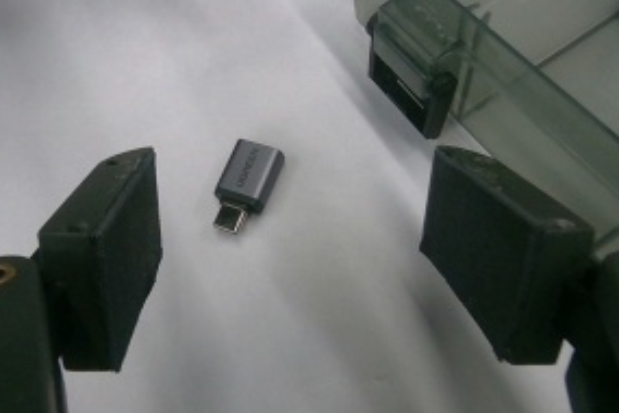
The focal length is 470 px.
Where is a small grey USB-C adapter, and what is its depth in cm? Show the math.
Location: (255, 161)
Edge pixels: (226, 231), (262, 145)
Span in pixels = √((262 - 226)² + (231 - 145)²) = 93 px
Physical span ≈ 2.6 cm
Depth = focal length · physical span / span in pixels = 470 · 2.6 / 93 = 13.1 cm
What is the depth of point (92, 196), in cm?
7.9
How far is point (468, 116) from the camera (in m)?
0.117
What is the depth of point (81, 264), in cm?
6.8
